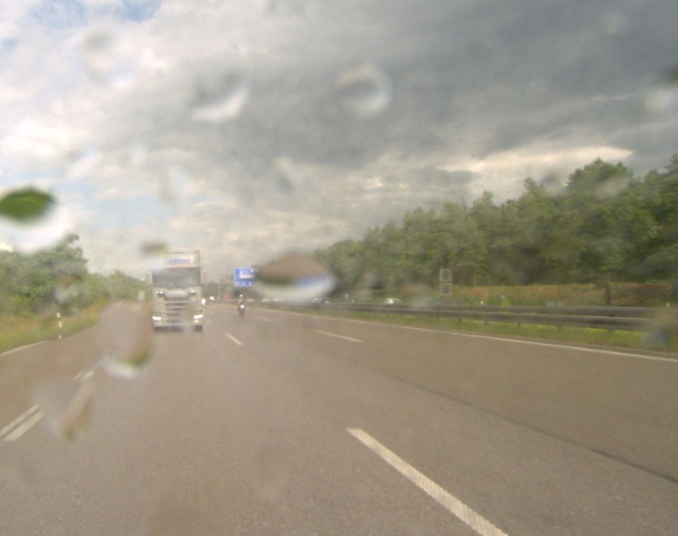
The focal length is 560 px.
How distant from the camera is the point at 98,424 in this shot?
6911 millimetres

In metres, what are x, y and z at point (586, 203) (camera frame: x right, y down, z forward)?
(24.35, -6.51, 70.90)

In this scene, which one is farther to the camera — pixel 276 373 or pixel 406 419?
pixel 276 373

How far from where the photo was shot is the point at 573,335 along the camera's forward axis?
703 inches

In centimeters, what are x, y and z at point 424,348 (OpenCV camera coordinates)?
(209, 231, 1713)

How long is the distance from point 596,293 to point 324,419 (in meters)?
80.7

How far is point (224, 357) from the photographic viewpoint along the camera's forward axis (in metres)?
15.1

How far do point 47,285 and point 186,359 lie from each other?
35.8m

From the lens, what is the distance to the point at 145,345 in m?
18.7

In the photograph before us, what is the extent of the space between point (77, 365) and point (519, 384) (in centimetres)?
992

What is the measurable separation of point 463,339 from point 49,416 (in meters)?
15.3

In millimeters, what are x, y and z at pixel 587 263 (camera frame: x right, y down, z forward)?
(24564, -92, 70720)

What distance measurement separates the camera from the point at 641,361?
45.9ft

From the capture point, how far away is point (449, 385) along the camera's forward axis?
10.5 m

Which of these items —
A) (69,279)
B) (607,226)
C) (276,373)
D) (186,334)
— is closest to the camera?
(276,373)

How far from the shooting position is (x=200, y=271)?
2664 centimetres

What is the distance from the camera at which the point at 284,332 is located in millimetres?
24857

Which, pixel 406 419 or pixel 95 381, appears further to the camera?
pixel 95 381

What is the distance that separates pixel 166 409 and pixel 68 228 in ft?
167

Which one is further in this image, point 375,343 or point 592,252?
point 592,252

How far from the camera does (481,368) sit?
42.6ft

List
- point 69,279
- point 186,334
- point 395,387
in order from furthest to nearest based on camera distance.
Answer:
1. point 69,279
2. point 186,334
3. point 395,387

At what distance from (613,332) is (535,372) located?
17.4ft
